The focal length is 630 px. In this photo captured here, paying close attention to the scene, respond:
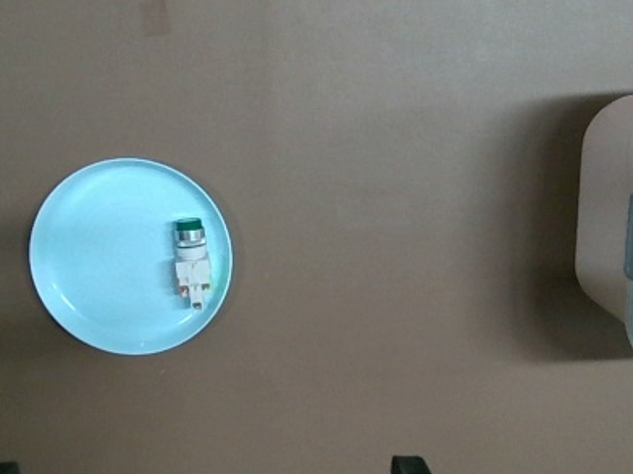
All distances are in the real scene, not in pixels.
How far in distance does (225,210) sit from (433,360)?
0.25 metres

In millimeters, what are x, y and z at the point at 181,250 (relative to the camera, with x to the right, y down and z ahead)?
(-120, 12, 545)

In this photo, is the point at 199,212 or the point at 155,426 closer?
the point at 199,212

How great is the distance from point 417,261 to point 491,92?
168 mm

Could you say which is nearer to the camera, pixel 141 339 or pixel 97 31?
pixel 97 31

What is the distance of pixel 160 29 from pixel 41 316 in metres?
0.29

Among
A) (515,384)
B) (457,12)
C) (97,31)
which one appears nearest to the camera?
(97,31)

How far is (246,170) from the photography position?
0.57m

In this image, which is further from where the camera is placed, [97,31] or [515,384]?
[515,384]

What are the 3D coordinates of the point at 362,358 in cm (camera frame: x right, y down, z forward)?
(4.4, 11.9, 61.9)

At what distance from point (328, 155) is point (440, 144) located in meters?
0.10

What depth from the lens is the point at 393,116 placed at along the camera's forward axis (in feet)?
1.89

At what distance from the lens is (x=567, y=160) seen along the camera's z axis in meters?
0.60

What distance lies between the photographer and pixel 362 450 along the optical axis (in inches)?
25.15

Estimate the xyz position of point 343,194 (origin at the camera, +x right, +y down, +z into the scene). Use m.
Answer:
(0.023, -0.039, 0.584)

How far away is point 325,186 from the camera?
1.906 ft

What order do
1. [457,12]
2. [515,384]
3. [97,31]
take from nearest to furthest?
[97,31]
[457,12]
[515,384]

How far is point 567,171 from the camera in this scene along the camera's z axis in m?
0.60

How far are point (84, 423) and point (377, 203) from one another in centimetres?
35.7

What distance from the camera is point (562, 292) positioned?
2.063ft

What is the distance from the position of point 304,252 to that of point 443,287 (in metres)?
0.14

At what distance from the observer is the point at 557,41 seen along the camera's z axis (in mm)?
579

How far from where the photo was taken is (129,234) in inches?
22.14
